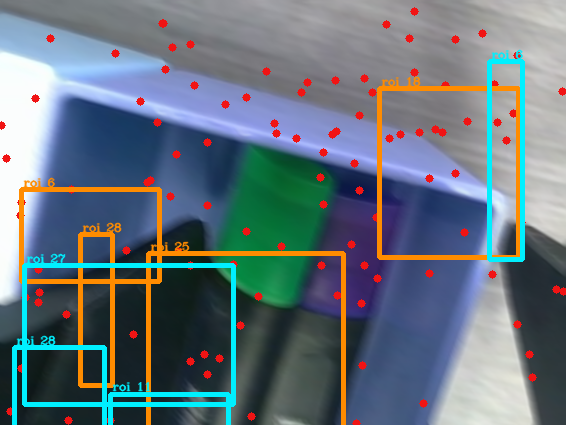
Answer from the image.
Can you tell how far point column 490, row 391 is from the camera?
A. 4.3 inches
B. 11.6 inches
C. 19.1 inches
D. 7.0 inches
D
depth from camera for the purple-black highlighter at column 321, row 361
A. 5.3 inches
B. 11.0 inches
A
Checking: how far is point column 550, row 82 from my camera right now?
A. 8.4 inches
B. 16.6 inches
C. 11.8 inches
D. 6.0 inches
D
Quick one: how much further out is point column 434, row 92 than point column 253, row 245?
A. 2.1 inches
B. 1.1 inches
B
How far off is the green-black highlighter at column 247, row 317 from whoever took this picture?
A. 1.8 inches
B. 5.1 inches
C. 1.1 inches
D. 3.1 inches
B
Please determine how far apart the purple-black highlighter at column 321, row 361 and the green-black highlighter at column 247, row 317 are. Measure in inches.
0.8 inches
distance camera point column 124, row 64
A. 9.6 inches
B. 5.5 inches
B
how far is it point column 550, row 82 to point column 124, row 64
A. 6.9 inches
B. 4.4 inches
B
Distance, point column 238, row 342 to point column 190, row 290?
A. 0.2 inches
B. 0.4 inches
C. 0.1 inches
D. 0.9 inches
D
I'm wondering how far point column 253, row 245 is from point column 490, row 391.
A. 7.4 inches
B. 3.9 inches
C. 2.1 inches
B
